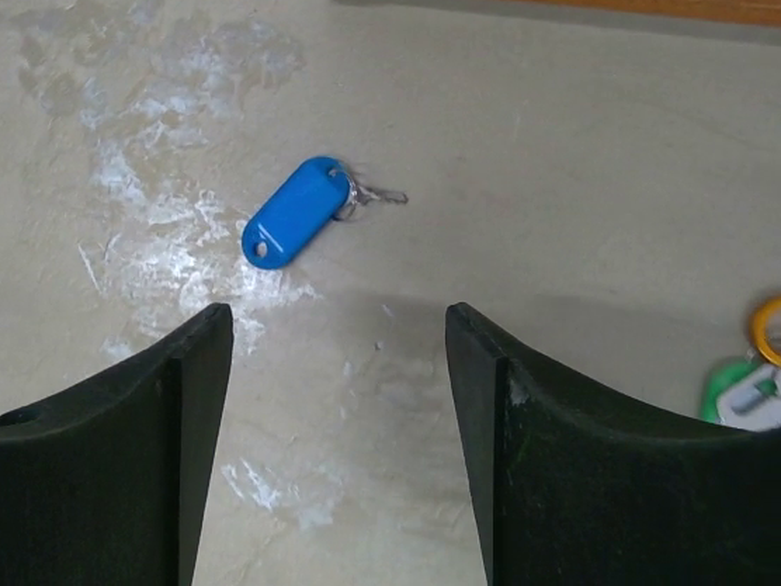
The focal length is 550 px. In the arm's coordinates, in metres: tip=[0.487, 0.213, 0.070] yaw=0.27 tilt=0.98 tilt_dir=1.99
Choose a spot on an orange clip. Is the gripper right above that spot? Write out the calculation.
Orange clip: pixel (762, 315)
Going straight down, the gripper lands at: (371, 310)
Offset right in the picture ≈ 0.122 m
Offset up in the picture ≈ -0.002 m
Picture right, in the arm's axes = (cos(yaw), sin(yaw)) = (cos(0.27), sin(0.27)) = (0.964, 0.267)
Picture up, in the arm's axes = (-sin(yaw), cos(yaw)) = (-0.267, 0.964)
Move = offset right × picture right + offset up × picture up = 0.122 × (0.964, 0.267) + (-0.002) × (-0.267, 0.964) = (0.118, 0.031) m
Target = tip + move = (0.487, 0.213) + (0.118, 0.031) = (0.605, 0.244) m
Distance to move = √(0.118² + 0.031²) = 0.122 m
Lined up (within 0.02 m)? 0.122 ≥ 0.02, so no
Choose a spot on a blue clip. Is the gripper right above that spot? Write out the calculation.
Blue clip: pixel (302, 205)
Going straight down, the gripper lands at: (371, 310)
Offset right in the picture ≈ -0.024 m
Offset up in the picture ≈ 0.038 m
Picture right, in the arm's axes = (cos(yaw), sin(yaw)) = (cos(0.27), sin(0.27)) = (0.964, 0.267)
Picture up, in the arm's axes = (-sin(yaw), cos(yaw)) = (-0.267, 0.964)
Move = offset right × picture right + offset up × picture up = -0.024 × (0.964, 0.267) + 0.038 × (-0.267, 0.964) = (-0.033, 0.030) m
Target = tip + move = (0.487, 0.213) + (-0.033, 0.030) = (0.454, 0.243) m
Distance to move = √((-0.033)² + 0.030²) = 0.045 m
Lined up (within 0.02 m)? 0.045 ≥ 0.02, so no
